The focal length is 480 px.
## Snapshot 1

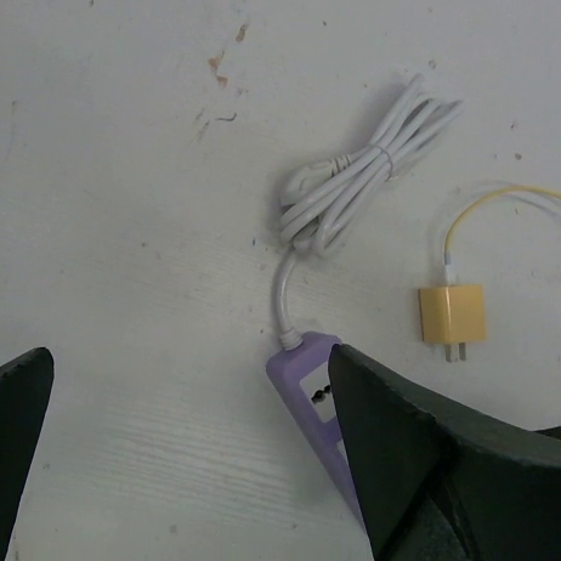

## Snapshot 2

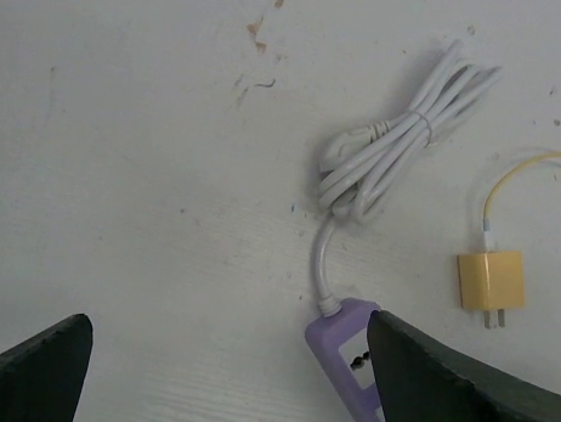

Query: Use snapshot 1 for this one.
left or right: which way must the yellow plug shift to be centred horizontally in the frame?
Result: Left.
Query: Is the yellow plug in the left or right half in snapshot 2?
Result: Right.
